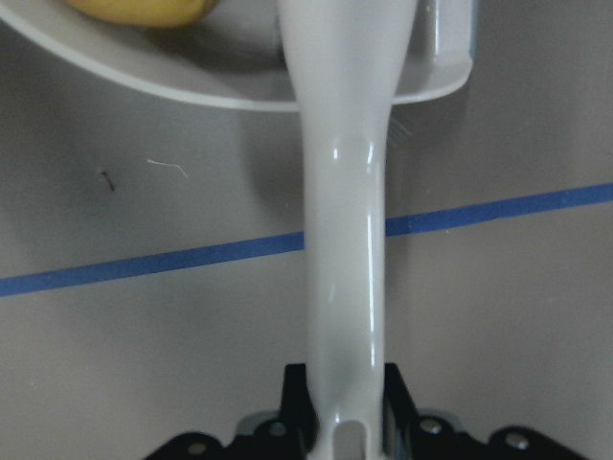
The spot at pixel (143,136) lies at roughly 19.1 centimeters from the camera.
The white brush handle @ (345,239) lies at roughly 12.5 centimeters from the camera.
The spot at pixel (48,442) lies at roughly 26.0 centimeters from the camera.
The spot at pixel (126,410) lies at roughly 25.4 centimeters from the camera.
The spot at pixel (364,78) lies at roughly 11.9 centimeters from the camera.
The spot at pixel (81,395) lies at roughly 24.6 centimeters from the camera.
